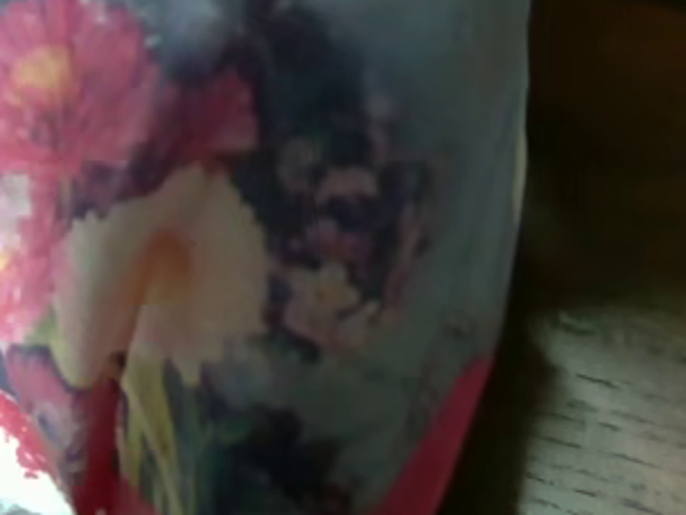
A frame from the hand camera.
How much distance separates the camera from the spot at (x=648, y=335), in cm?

about 9.3 cm

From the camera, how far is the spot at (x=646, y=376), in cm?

about 9.6 cm

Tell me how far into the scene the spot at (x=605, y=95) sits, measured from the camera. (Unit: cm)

about 8.3 cm

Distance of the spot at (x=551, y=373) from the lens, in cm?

about 9.9 cm

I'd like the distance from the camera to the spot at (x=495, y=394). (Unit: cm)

about 10.2 cm

